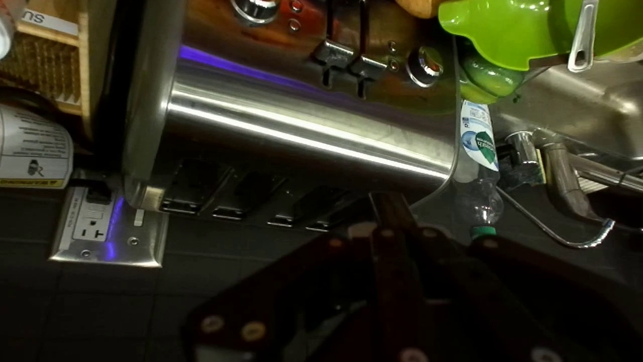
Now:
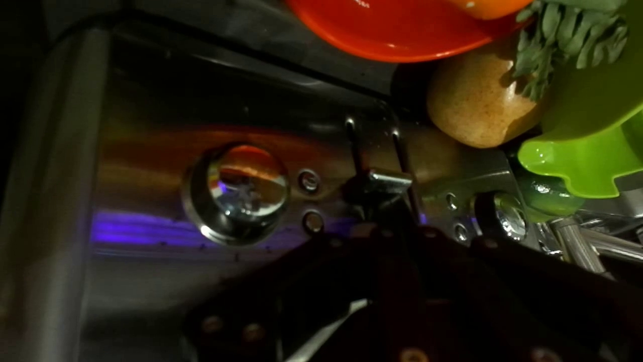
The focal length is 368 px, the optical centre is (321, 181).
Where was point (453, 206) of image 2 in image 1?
[393, 49]
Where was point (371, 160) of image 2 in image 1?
[338, 8]
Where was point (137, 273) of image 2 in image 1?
[206, 18]
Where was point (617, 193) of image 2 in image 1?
[526, 67]
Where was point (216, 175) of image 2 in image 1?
out of view
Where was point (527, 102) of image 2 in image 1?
out of view
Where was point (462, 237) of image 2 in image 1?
[393, 68]
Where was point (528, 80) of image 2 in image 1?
out of view
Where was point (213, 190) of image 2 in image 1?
out of view
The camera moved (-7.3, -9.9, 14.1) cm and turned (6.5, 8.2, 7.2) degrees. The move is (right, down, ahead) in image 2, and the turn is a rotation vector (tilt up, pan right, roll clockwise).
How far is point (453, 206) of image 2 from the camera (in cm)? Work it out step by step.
Match in image 1: (393, 49)
Lens distortion: small
Without the rotation = (393, 49) rotated by (-6.5, -8.2, -7.2) degrees = (324, 92)
Disparity in x = 324 - 453 = -129 px
Pixels from centre = 324 - 321 = 3 px
Depth = (focal length * move right - pixels from centre * move ahead) / disparity = (368 * (-7.3) - 3 * 14.1) / (-129) = (-2686.4 - 42.3) / (-129) = -2728.7 / (-129) = 21.2 cm
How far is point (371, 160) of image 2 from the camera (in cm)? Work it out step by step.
Match in image 1: (338, 8)
Lens distortion: small
Without the rotation = (338, 8) rotated by (-6.5, -8.2, -7.2) degrees = (267, 58)
Disparity in x = 267 - 371 = -104 px
Pixels from centre = 267 - 321 = -54 px
Depth = (focal length * move right - pixels from centre * move ahead) / disparity = (368 * (-7.3) - (-54) * 14.1) / (-104) = (-2686.4 - (-761.4)) / (-104) = -1925 / (-104) = 18.5 cm
